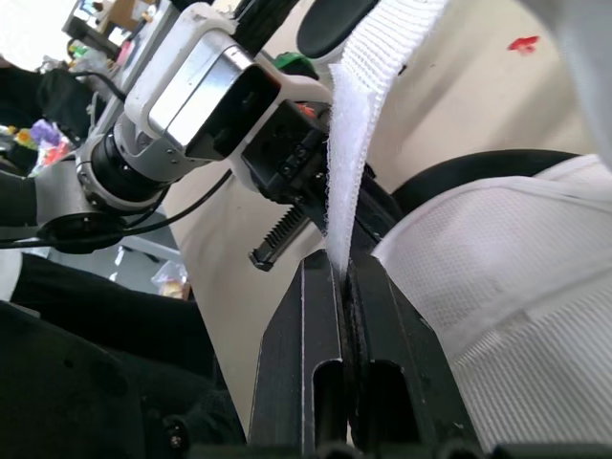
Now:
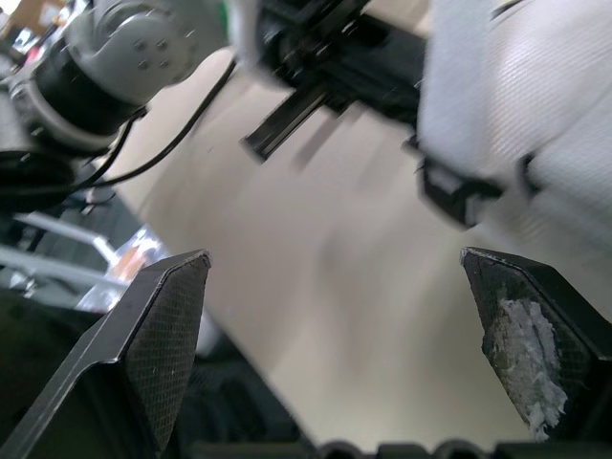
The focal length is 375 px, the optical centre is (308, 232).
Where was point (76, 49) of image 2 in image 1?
[123, 147]
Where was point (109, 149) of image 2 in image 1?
[153, 206]
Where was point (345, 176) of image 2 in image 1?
hidden
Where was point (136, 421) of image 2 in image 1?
on the gripper
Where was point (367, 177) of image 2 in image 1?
hidden
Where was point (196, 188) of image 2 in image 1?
[224, 240]
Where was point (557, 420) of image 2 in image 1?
on the gripper
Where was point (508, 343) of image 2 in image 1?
on the gripper
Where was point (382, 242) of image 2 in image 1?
hidden
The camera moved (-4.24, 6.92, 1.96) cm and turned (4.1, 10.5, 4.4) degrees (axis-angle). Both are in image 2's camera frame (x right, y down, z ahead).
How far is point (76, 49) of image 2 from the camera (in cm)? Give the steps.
Match in image 1: (123, 147)
Lens distortion: small
Corrected for the turn = (123, 147) rotated by (-4.1, -10.5, -4.4) degrees = (25, 185)
Shift in y = 185 - 49 = 136 px
Pixels from centre = 185 - 232 = -47 px
Depth = (focal length * move down - pixels from centre * move ahead) / shift = (375 * 6.92 - (-47) * 1.96) / 136 = (2595 - (-92.12)) / 136 = 2687.12 / 136 = 19.8 cm
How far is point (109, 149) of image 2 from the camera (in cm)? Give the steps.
Match in image 1: (153, 206)
Lens distortion: small
Corrected for the turn = (153, 206) rotated by (-4.1, -10.5, -4.4) degrees = (65, 248)
Shift in y = 248 - 149 = 99 px
Pixels from centre = 248 - 232 = 16 px
Depth = (focal length * move down - pixels from centre * move ahead) / shift = (375 * 6.92 - 16 * 1.96) / 99 = (2595 - 31.36) / 99 = 2563.64 / 99 = 25.9 cm
